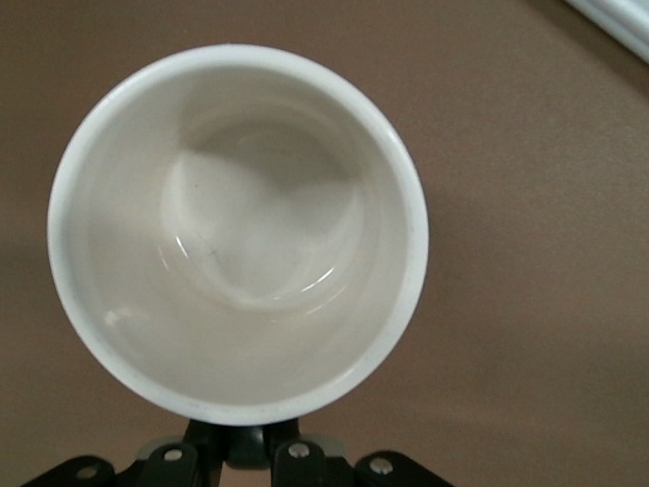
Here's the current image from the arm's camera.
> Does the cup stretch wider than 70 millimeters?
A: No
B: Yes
B: Yes
